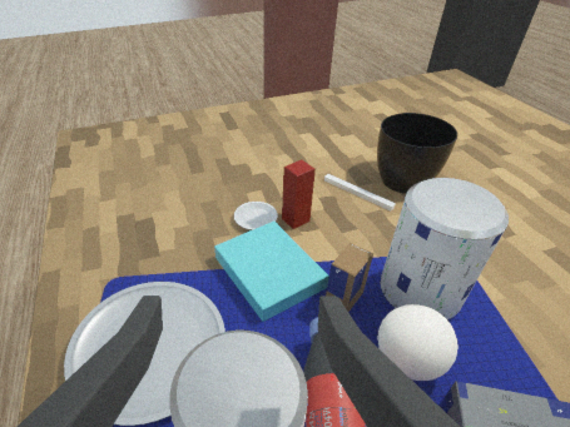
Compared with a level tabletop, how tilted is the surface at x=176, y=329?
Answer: 0°
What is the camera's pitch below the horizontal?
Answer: 40°
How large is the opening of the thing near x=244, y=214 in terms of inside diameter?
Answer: 4.7 centimeters
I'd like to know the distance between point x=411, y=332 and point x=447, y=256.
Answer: 6.4 centimeters
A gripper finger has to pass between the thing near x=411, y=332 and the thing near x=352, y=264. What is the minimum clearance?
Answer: 3.3 centimeters
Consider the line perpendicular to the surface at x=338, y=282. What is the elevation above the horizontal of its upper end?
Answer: 0°
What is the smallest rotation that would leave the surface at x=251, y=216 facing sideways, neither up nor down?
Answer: 88°
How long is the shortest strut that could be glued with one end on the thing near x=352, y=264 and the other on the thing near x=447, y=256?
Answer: 1.7 centimeters
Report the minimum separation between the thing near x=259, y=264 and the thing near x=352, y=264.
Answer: 0.8 centimeters
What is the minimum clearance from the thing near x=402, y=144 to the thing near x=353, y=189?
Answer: 2.5 centimeters
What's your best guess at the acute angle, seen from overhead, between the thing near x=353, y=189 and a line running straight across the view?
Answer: 39°
